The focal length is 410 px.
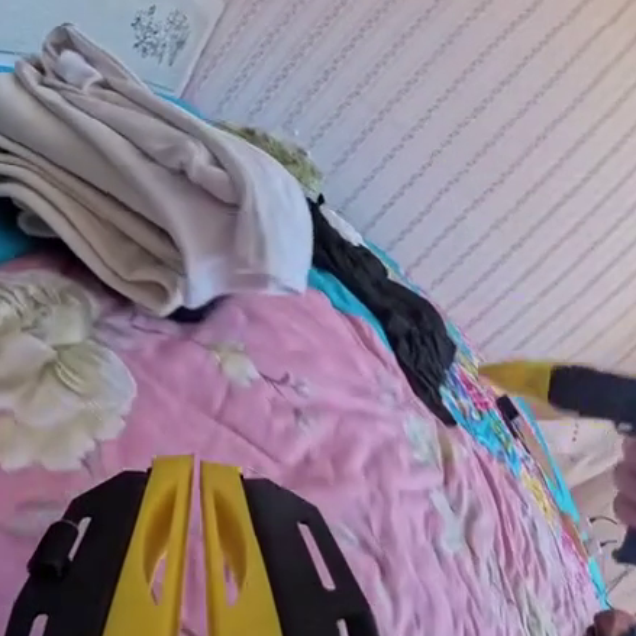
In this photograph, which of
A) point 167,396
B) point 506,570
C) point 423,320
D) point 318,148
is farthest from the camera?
point 318,148

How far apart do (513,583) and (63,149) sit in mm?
813

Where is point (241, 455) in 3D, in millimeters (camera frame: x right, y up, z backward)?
(-58, -105, -299)

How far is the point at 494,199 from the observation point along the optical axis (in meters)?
1.934

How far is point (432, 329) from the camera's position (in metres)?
1.111

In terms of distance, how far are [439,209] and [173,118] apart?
183.0 centimetres

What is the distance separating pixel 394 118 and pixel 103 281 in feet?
5.947

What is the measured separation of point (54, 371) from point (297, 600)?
234 millimetres

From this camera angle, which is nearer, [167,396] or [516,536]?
[167,396]

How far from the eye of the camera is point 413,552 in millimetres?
376

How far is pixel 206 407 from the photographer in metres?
0.314

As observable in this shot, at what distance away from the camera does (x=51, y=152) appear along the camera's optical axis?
29.7 cm

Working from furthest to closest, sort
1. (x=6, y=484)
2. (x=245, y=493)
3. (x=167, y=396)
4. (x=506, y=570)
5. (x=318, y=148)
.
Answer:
(x=318, y=148)
(x=506, y=570)
(x=167, y=396)
(x=6, y=484)
(x=245, y=493)

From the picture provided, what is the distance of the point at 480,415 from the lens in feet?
3.739

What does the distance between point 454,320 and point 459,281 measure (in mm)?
209

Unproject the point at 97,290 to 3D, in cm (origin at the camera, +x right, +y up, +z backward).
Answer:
(-19.1, 3.4, -33.4)

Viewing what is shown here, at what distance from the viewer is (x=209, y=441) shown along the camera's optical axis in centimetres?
28.5

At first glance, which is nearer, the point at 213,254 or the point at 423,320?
the point at 213,254

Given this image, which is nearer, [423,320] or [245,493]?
[245,493]

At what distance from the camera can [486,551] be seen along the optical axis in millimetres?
533

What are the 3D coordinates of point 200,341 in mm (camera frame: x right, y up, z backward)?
(-110, -20, -380)

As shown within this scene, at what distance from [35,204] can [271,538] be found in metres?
0.339

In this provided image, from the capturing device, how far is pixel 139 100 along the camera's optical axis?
0.314 m
